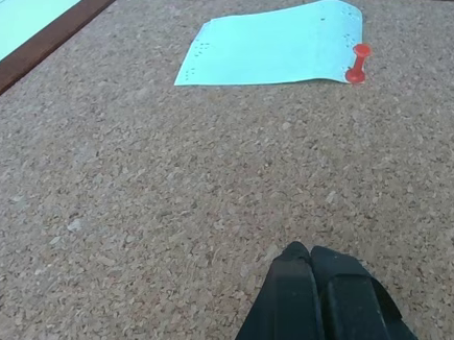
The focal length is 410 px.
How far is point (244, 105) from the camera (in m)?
0.150
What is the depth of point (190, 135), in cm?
14.3
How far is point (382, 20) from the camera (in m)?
0.179
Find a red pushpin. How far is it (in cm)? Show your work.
Pixel: (354, 76)
Endpoints: (354, 82), (362, 43)
Size in the image = sqrt((362 - 354)^2 + (82 - 43)^2) = 40 px
Physical size ≈ 1.4 cm
Distance from the camera = focal length * physical size / size in the image = 410 * 1.4 / 40 = 14.3 cm
